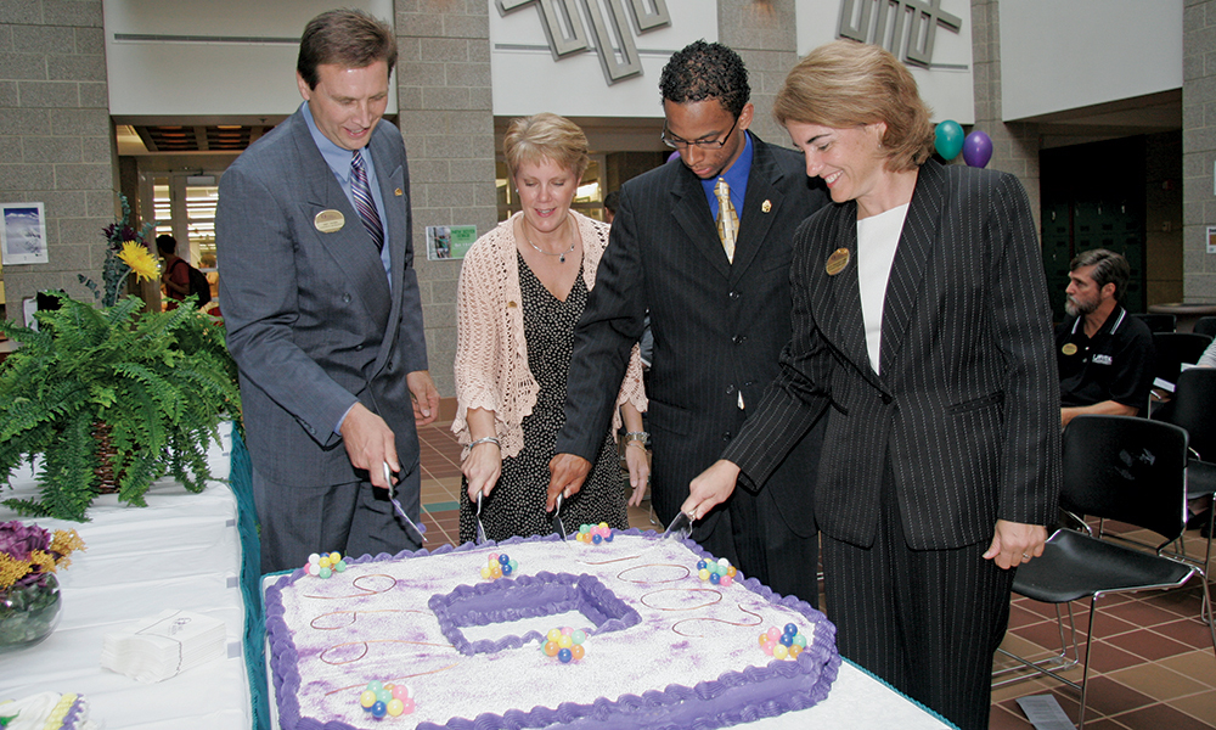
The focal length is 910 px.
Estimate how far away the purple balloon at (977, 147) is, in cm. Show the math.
Edge pixels: (978, 130), (978, 167)
True size ≈ 32.5 cm
Apparent size = 167 - 130 = 37 px
Depth = focal length * true size / apparent size = 910 * 32.5 / 37 = 799.3 cm
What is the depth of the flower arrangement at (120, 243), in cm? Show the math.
Edge pixels: (149, 223), (105, 307)
True size ≈ 27.4 cm
Apparent size = sqrt((149 - 105)^2 + (307 - 223)^2) = 95 px
Depth = focal length * true size / apparent size = 910 * 27.4 / 95 = 262.5 cm
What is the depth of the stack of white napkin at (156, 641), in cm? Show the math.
Edge pixels: (107, 668), (222, 621)
True size ≈ 17.0 cm
Apparent size = sqrt((222 - 107)^2 + (668 - 621)^2) = 124 px
Depth = focal length * true size / apparent size = 910 * 17.0 / 124 = 124.8 cm
